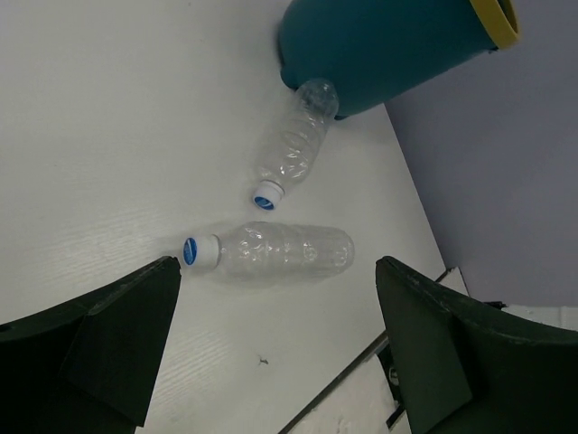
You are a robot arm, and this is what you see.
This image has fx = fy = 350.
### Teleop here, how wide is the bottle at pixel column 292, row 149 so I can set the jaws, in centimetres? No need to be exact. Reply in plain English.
To fit around the bottle at pixel column 292, row 149, the fingers should spread 6cm.

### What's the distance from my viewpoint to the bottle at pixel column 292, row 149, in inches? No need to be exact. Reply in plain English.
The distance from the camera to the bottle at pixel column 292, row 149 is 17in.

